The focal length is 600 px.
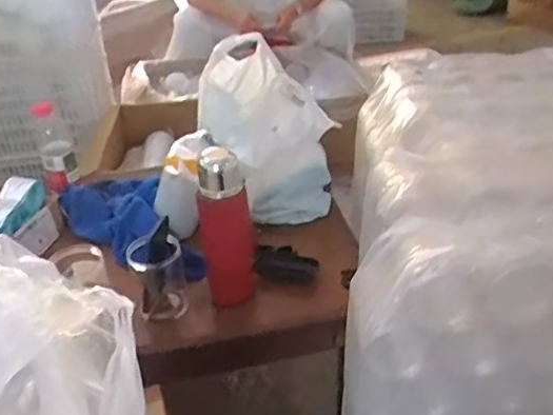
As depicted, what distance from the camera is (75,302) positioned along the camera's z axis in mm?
498

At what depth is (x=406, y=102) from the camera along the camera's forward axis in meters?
1.03

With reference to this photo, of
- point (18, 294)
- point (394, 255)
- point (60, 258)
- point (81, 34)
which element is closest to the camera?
point (18, 294)

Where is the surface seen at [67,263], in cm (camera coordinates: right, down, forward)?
(-32.9, 8.9, 97.2)

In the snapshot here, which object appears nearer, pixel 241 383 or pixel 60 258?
pixel 60 258

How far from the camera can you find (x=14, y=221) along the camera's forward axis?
110.1cm

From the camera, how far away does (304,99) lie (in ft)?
3.52

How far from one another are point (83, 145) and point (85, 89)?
165 mm

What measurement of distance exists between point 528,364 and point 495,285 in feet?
0.43

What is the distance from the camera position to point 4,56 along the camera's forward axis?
1.69 m

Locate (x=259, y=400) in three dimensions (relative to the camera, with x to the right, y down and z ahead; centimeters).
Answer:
(-3.6, 42.2, 132.3)

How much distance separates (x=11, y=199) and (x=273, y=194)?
1.574 ft

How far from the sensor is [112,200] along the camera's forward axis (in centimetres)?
120.8

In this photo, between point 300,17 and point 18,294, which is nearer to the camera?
point 18,294

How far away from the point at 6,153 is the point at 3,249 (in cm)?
130.9

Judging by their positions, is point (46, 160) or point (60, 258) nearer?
point (60, 258)

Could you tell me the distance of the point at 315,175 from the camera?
116.9 centimetres

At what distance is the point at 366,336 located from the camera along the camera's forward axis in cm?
72.3

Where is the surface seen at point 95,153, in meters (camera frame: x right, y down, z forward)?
(-0.491, -0.147, 1.669)

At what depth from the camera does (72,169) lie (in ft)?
4.13

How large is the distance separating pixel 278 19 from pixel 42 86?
85.3 centimetres

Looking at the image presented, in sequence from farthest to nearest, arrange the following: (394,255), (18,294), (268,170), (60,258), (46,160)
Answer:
(46,160) > (268,170) > (60,258) > (394,255) > (18,294)

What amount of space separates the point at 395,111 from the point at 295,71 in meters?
1.10
